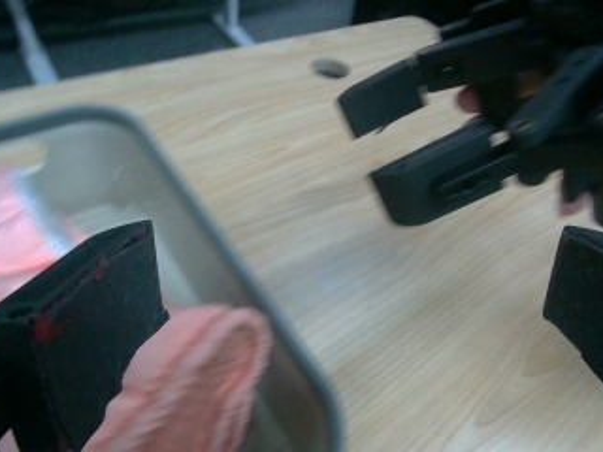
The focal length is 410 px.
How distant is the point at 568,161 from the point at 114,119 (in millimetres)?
260

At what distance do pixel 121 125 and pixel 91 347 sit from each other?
0.788 ft

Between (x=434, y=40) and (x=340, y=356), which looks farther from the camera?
(x=434, y=40)

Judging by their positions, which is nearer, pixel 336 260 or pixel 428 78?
pixel 428 78

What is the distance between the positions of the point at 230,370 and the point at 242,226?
6.58 inches

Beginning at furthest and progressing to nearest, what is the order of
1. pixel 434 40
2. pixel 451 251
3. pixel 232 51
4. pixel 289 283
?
pixel 434 40 > pixel 232 51 > pixel 451 251 > pixel 289 283

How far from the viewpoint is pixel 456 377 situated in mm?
278

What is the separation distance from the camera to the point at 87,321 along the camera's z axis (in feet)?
0.219

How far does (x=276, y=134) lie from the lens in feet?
1.382

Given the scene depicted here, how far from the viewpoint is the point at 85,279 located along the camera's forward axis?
6.6 centimetres

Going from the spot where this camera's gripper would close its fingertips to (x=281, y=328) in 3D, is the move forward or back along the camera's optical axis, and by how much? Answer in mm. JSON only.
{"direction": "forward", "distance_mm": 79}

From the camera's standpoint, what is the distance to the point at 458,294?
0.322 m

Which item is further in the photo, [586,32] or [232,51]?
[232,51]

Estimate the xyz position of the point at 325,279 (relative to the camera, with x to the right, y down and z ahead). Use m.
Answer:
(0.018, 0.041, 0.315)

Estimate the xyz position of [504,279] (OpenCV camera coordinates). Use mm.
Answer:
(171, 45, 338)

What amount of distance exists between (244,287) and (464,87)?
14.9 centimetres

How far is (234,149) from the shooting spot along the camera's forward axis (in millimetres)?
397

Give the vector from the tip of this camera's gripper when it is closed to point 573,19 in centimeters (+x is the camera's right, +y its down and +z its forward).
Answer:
(8.5, -8.2, 3.0)

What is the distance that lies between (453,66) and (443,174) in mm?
86

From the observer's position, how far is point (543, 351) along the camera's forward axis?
0.299 m

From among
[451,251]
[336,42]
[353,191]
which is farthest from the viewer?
[336,42]

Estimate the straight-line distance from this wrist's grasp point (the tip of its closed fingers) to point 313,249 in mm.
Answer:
219

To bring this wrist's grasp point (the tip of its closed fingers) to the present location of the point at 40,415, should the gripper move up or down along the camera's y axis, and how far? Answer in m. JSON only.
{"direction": "down", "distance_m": 0.020}

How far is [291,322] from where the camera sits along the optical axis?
28.8 cm

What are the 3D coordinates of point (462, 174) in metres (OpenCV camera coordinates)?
(0.051, -0.016, 0.128)

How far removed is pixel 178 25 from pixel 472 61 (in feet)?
5.956

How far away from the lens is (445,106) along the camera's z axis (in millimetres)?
504
